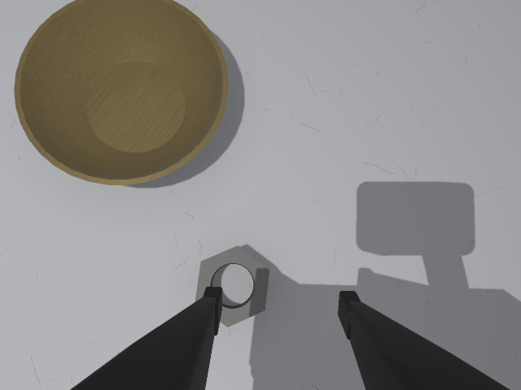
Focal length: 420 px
Depth aside, aligning with the point at (88, 19) needs a move of 0.109 meters to the left and 0.123 meters up.
The side offset from the fingertips to the nut near (258, 275) works out to 0.008 meters to the left.
The along-axis distance from the fingertips to the nut near (258, 275) works out to 0.074 meters.
In this image, the bowl near (120, 88) sits on the gripper's left.
To bring the tool in line with the point at (209, 156), nudge it left.
The sideways correction needed to align the end effector with the point at (15, 45) is 0.165 meters to the left.
